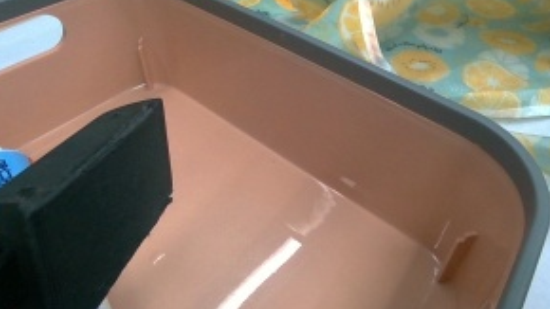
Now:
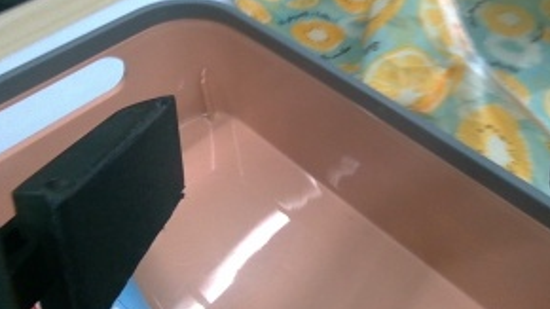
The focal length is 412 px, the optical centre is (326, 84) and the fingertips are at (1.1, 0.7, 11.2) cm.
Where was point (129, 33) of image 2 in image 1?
out of view
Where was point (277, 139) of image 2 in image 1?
[220, 107]
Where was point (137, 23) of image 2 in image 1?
out of view
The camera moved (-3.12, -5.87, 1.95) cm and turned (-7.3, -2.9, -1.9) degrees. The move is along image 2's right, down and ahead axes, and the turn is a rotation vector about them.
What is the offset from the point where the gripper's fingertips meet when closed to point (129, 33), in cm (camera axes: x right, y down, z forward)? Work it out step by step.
In image 1: out of view, so can't triangulate
Depth by eye ≈ 21.3 cm
Right of the camera = (x - centre x) · depth / focal length = (129 - 326) · 21.3 / 412 = -10.2 cm
Down from the camera = (y - centre y) · depth / focal length = (33 - 84) · 21.3 / 412 = -2.6 cm
From the fingertips = (right, down, depth) - fingertips = (-10.2, -2.6, 21.3) - (1.1, 0.7, 11.2) = (-11.3, -3.3, 10.1) cm
Would closing now pinch that exact spot? no
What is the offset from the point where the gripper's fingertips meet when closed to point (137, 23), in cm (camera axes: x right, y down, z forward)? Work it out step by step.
In image 1: out of view, so can't triangulate
Depth by eye ≈ 21.4 cm
Right of the camera = (x - centre x) · depth / focal length = (137 - 326) · 21.4 / 412 = -9.8 cm
Down from the camera = (y - centre y) · depth / focal length = (23 - 84) · 21.4 / 412 = -3.2 cm
From the fingertips = (right, down, depth) - fingertips = (-9.8, -3.2, 21.4) - (1.1, 0.7, 11.2) = (-10.9, -3.9, 10.2) cm
Would closing now pinch that exact spot? no
